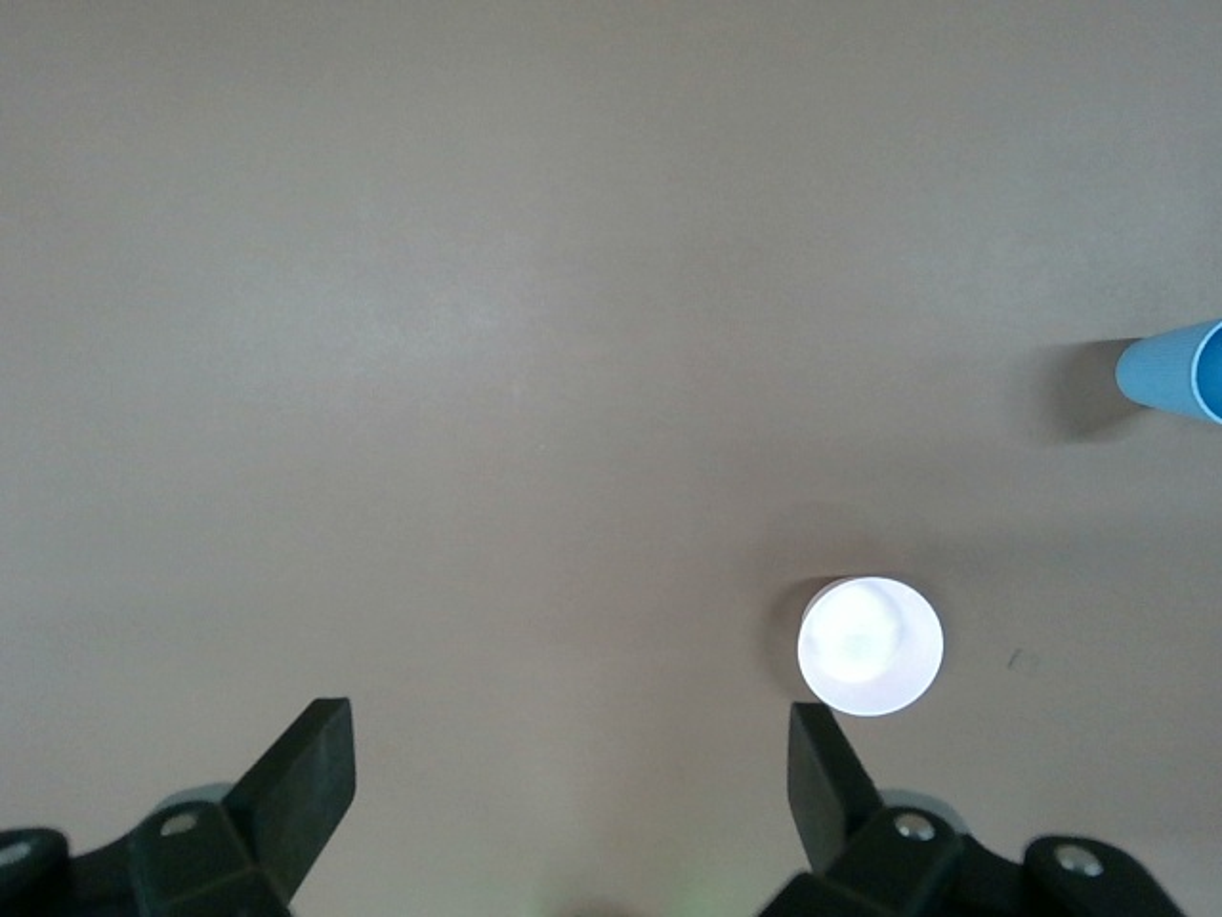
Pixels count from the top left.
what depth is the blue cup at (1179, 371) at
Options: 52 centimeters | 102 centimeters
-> 52 centimeters
